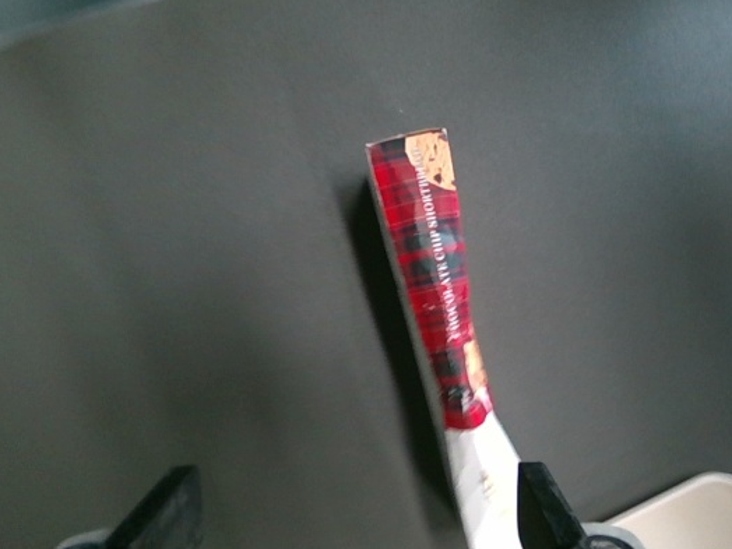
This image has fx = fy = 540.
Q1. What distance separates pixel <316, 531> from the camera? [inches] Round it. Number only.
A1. 13

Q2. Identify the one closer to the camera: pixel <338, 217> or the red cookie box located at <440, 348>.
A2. red cookie box located at <440, 348>

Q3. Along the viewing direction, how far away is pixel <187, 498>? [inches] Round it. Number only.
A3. 6

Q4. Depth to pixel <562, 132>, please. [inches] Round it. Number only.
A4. 14

